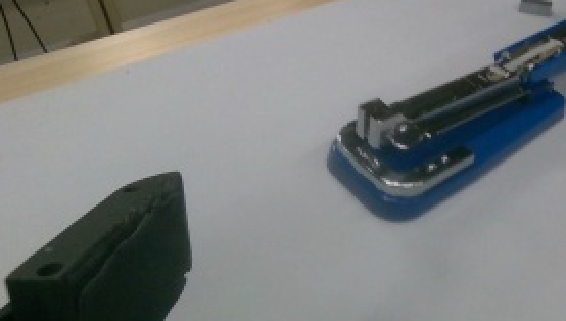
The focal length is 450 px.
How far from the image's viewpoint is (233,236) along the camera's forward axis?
0.190m

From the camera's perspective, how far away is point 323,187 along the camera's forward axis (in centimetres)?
20.6

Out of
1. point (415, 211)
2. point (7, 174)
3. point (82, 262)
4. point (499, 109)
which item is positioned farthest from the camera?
point (7, 174)

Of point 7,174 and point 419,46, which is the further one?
point 419,46

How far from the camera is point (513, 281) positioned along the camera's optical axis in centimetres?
15.9

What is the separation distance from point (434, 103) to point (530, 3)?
0.202 m

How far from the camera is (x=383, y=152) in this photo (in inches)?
7.46

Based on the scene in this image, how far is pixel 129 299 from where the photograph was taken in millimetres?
76

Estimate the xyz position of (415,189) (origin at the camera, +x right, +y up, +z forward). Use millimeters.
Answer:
(56, -12, 181)

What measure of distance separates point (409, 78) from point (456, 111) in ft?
0.249

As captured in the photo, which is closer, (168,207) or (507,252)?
(168,207)

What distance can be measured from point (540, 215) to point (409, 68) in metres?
0.132

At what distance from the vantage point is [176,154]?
23.3 centimetres

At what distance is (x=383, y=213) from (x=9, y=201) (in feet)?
0.556

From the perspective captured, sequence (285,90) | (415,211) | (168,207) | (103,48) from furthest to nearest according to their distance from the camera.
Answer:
(103,48) > (285,90) > (415,211) > (168,207)

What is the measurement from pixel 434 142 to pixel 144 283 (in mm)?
148

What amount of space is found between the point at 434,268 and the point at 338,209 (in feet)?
0.160

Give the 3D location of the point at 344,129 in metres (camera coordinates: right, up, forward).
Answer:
(0.029, 0.014, 0.208)

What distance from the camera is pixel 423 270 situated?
16.7 centimetres

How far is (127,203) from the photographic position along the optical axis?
8.4 cm

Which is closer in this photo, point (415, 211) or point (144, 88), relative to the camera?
point (415, 211)

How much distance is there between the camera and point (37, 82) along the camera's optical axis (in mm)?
341

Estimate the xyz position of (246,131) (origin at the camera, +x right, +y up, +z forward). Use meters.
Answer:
(-0.019, 0.015, 0.243)
